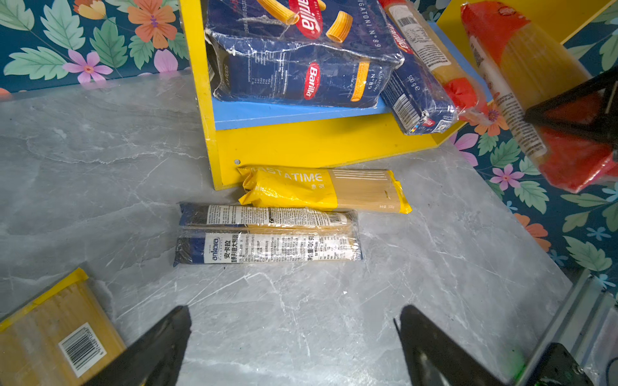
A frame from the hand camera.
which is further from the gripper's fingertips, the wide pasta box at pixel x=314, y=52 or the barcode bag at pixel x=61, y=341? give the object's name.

barcode bag

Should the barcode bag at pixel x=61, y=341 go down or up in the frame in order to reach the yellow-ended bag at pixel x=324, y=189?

up

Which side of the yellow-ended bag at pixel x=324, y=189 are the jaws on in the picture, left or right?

left

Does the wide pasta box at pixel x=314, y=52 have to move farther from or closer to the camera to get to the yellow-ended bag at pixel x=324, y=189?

farther

